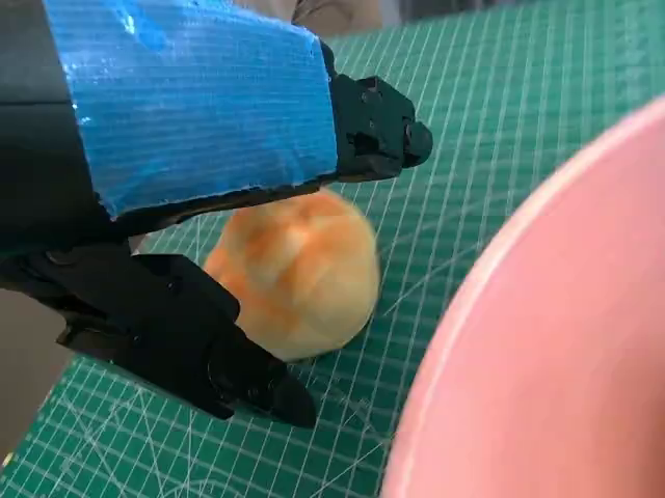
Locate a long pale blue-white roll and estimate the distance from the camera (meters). no long pale blue-white roll in view
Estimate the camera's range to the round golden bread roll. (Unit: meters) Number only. 0.14
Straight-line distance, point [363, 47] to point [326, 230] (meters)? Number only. 0.21
